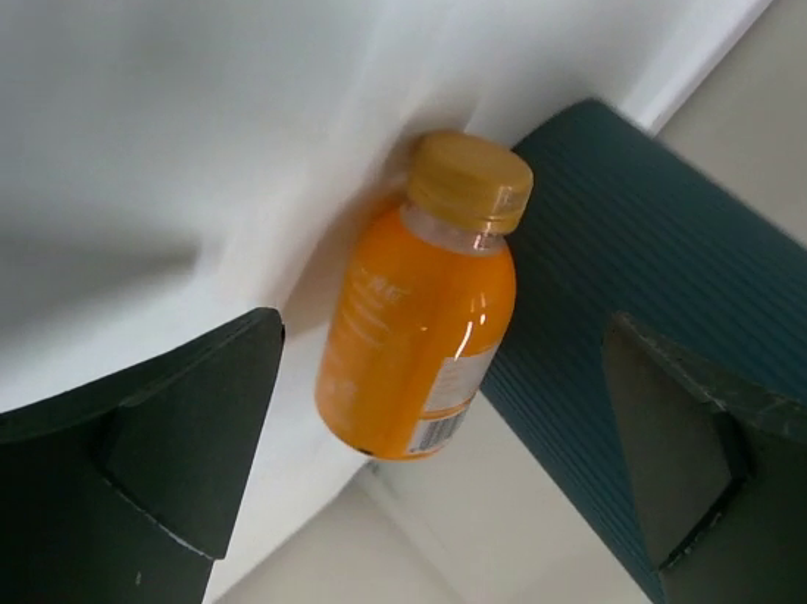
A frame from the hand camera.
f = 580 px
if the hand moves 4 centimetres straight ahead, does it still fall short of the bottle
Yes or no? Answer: No.
